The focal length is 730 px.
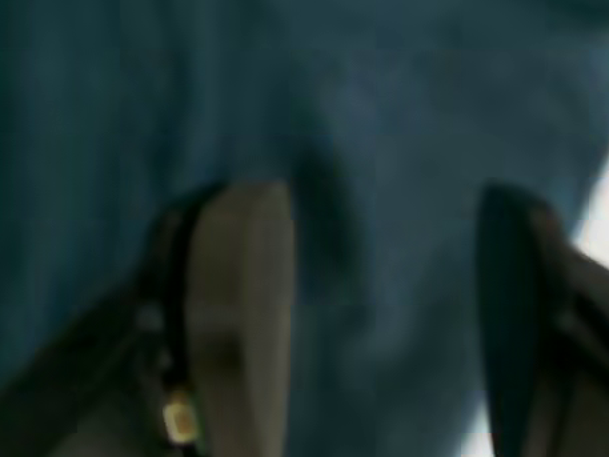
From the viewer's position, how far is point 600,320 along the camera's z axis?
0.080m

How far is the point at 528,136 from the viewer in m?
0.218

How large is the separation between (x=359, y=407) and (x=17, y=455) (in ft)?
0.481

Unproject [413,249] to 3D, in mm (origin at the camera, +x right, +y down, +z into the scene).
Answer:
(30, 6, 199)

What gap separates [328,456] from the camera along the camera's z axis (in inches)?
8.05

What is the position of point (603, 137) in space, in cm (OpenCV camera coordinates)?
(9.1, -2.8, 21.7)

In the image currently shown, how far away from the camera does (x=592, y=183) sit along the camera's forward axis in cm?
21.5

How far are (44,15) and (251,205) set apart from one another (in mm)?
130

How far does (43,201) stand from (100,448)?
12.8cm

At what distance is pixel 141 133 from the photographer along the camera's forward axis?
0.198 meters

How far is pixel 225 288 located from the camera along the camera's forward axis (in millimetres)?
88

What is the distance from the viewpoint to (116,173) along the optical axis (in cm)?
19.6

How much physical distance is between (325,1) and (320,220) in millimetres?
72

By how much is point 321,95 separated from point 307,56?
1.6 centimetres

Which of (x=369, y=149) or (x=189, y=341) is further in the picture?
(x=369, y=149)

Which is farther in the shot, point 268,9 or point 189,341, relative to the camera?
point 268,9

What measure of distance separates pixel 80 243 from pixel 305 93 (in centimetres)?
7.2

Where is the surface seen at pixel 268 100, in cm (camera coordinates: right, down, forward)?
(-0.9, -3.5, 20.6)

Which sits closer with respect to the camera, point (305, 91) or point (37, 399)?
point (37, 399)

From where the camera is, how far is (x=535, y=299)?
0.285 feet

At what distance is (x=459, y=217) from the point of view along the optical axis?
0.200 m
